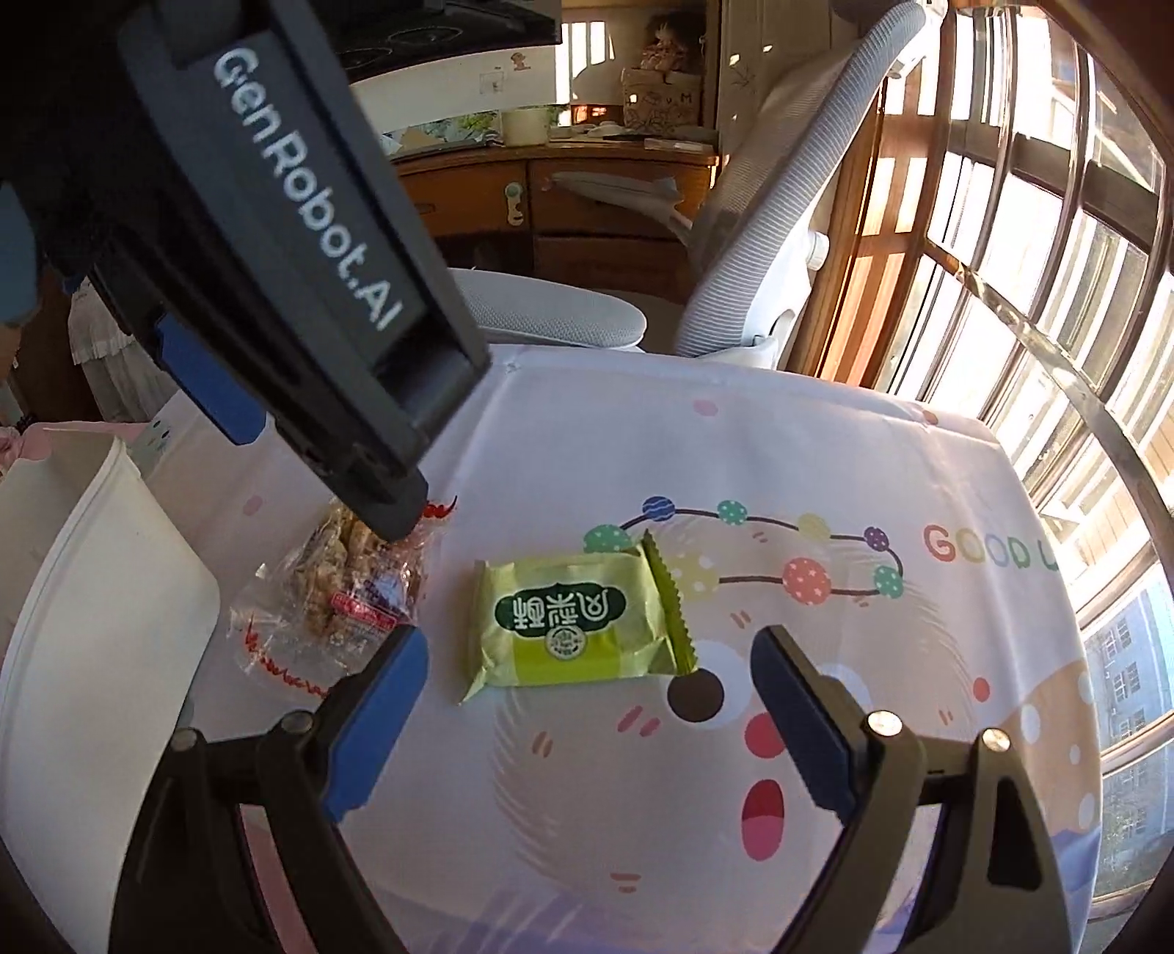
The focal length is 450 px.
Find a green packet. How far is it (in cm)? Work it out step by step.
Pixel: (588, 617)
Edge pixels: (471, 627), (680, 602)
Span in the image = sqrt((680 - 471)^2 + (627 - 602)^2) = 210 px
Actual span: about 6.2 cm
Distance from the camera = focal length * actual span / span in the image = 450 * 6.2 / 210 = 13.3 cm
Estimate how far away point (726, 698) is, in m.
0.12
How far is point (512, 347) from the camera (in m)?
0.25
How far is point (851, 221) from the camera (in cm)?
41.8
